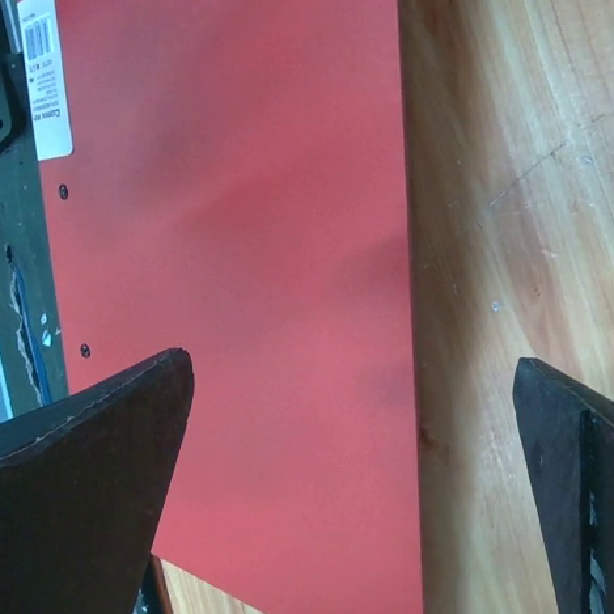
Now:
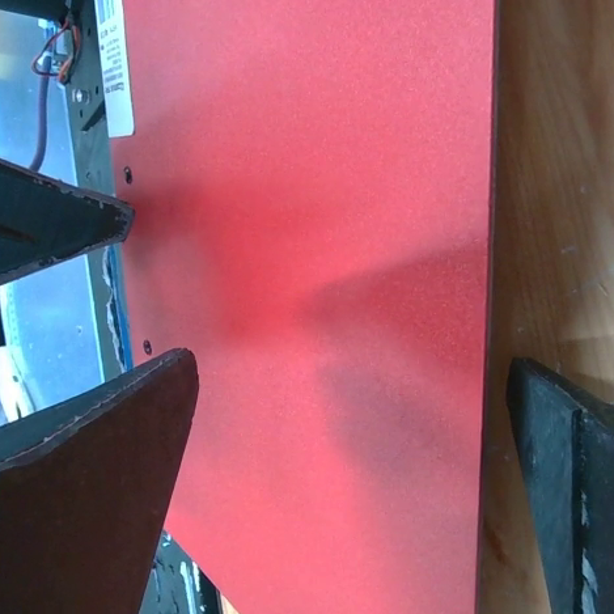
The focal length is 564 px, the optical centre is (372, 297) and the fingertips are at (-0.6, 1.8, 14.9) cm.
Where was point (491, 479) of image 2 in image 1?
[419, 387]
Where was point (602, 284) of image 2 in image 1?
[478, 223]
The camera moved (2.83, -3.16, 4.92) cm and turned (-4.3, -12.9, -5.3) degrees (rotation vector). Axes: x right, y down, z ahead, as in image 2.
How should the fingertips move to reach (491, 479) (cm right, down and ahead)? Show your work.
Same point in image 1: (419, 387)
Lens distortion: small
Without the rotation = (419, 387) rotated by (4.3, 12.9, 5.3) degrees = (543, 357)
Shift in y = 357 − 479 = -122 px
Pixels from centre = 357 − 297 = 60 px
Depth = (focal length × move down − pixels from centre × move ahead) ÷ shift = (564 × (-3.16) − 60 × 4.92) ÷ (-122) = (-1782.24 − 295.2) ÷ (-122) = -2077.44 ÷ (-122) = 17.0 cm
Right of the camera = (x − centre x) × depth ÷ focal length = (491 − 372) × 17.0 ÷ 564 = 3.6 cm
Down from the camera = (y − centre y) × depth ÷ focal length = (479 − 297) × 17.0 ÷ 564 = 5.5 cm
Offset = (right, down, depth) − fingertips = (3.6, 5.5, 17.0) − (-0.6, 1.8, 14.9) = (4.2, 3.7, 2.1) cm
Would closing now pinch that exact spot? no
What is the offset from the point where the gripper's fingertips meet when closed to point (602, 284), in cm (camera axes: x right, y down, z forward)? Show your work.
Same point in image 1: (478, 223)
Lens distortion: small
Without the rotation = (478, 223) rotated by (4.3, 12.9, 5.3) degrees = (629, 189)
Shift in y = 189 − 284 = -95 px
Pixels from centre = 189 − 297 = -108 px
Depth = (focal length × move down − pixels from centre × move ahead) ÷ shift = (564 × (-3.16) − (-108) × 4.92) ÷ (-95) = (-1782.24 − (-531.36)) ÷ (-95) = -1250.88 ÷ (-95) = 13.2 cm
Right of the camera = (x − centre x) × depth ÷ focal length = (602 − 372) × 13.2 ÷ 564 = 5.4 cm
Down from the camera = (y − centre y) × depth ÷ focal length = (284 − 297) × 13.2 ÷ 564 = -0.3 cm
Offset = (right, down, depth) − fingertips = (5.4, -0.3, 13.2) − (-0.6, 1.8, 14.9) = (6.0, -2.1, -1.7) cm
Would closing now pinch that exact spot? no
